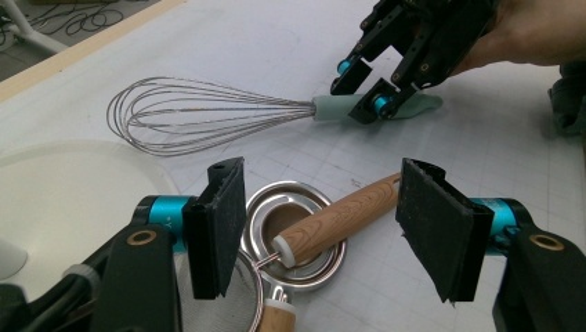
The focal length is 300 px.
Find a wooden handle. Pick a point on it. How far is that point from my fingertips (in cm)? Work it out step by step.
Where the fingertips would meet: pixel (320, 182), depth ≈ 11.2 cm
Wooden handle: pixel (281, 316), depth ≈ 15.5 cm
Forward = object depth - fingertip depth = 15.5 - 11.2 = 4.3 cm
Right of the fingertips ≈ -1.6 cm
Down from the fingertips ≈ 7.2 cm
Straight-line distance = sqrt(forward^2 + right^2 + down^2) = sqrt(4.3^2 + (-1.6)^2 + 7.2^2) = 8.5 cm
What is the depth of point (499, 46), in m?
0.22
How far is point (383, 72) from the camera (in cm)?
33.2
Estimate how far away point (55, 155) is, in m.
0.23
